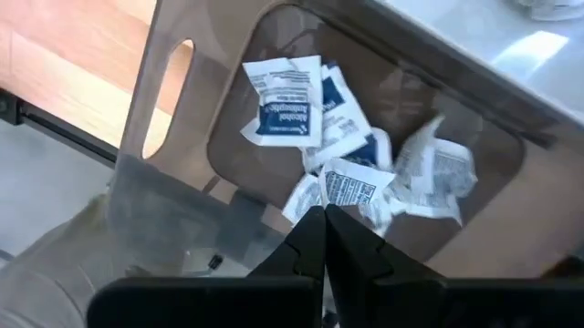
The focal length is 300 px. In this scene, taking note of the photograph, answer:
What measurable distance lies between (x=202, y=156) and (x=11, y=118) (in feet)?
0.487

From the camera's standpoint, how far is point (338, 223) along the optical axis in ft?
0.279

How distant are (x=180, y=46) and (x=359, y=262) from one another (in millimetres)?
165

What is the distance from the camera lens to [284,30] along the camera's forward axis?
0.525 feet

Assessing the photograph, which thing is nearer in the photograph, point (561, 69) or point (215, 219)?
point (561, 69)

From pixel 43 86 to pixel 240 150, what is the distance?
0.145 metres

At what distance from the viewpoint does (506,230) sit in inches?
7.43

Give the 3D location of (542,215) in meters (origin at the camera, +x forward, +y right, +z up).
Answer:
(0.181, 0.154, -0.031)

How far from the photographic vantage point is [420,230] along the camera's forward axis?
0.654 feet

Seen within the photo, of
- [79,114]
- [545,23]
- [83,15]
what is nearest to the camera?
[545,23]

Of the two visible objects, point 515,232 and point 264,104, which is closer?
point 264,104

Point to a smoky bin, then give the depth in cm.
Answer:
[182,118], 19.3 cm

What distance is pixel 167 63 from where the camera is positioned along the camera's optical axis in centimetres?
17.9

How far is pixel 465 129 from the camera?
0.166 m

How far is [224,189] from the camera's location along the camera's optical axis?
210 millimetres

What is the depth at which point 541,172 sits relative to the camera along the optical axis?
170 mm

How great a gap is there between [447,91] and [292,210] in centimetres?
11.8

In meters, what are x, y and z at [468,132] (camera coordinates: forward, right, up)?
(0.167, 0.099, 0.019)
